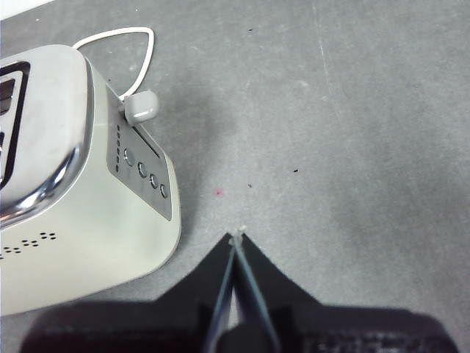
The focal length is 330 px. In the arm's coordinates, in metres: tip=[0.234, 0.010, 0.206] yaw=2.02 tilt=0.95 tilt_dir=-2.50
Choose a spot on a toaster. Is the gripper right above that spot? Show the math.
Toaster: at (90, 218)
Going straight down, the gripper lands at: (293, 317)
Error right in the picture ≈ -0.120 m
Error up in the picture ≈ 0.046 m
Picture right, in the arm's axes = (cos(yaw), sin(yaw)) = (cos(2.02), sin(2.02)) = (-0.434, 0.901)
Picture up, in the arm's axes = (-sin(yaw), cos(yaw)) = (-0.901, -0.434)
Move = error right × picture right + error up × picture up = -0.120 × (-0.434, 0.901) + 0.046 × (-0.901, -0.434) = (0.011, -0.128) m
New position = tip + move = (0.234, 0.010) + (0.011, -0.128) = (0.245, -0.118) m
Length of the move = √(0.011² + (-0.128)²) = 0.128 m
Lined up (within 0.02 m)? 0.128 ≥ 0.02, so no
